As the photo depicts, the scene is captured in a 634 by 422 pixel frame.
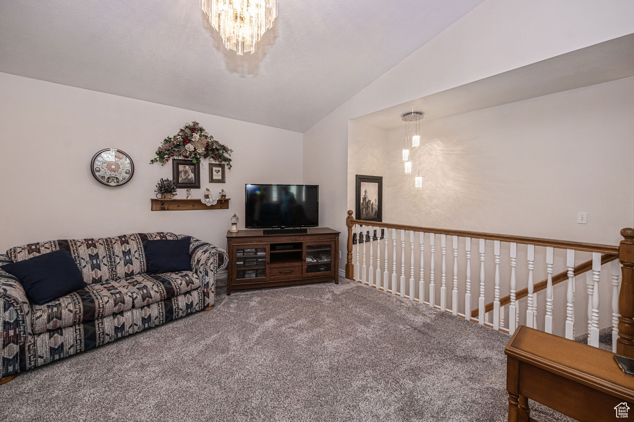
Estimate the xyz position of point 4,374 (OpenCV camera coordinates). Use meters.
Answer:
(-2.01, 1.05, 1.65)

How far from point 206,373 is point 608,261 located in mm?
2997

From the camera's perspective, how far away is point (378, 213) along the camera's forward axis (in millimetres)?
4273

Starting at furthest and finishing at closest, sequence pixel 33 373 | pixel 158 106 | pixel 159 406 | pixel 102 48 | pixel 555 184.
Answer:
pixel 158 106 > pixel 555 184 > pixel 102 48 > pixel 33 373 > pixel 159 406

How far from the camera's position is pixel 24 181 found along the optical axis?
267 centimetres

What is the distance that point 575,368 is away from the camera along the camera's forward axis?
985 millimetres

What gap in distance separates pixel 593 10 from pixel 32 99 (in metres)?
5.08

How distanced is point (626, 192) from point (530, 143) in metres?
0.95

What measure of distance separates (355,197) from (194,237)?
2419 millimetres

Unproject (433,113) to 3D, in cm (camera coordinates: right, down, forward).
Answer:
(161, -135, 352)

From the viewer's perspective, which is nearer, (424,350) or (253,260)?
(424,350)

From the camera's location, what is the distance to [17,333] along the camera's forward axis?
5.52ft

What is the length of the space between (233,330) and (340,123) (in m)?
3.12

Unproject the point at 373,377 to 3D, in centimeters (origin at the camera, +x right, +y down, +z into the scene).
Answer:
(38, 111, 171)

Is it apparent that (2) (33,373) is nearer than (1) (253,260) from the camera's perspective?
Yes

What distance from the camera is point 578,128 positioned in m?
2.72

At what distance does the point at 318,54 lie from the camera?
2830 mm

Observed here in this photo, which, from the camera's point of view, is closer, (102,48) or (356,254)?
(102,48)

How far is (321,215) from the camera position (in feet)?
14.3

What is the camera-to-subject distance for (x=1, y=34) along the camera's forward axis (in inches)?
85.0

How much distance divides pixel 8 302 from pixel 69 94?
2.38 m

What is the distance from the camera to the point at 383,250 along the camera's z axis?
4207mm

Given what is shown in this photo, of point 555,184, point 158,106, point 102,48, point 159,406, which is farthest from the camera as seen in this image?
point 158,106
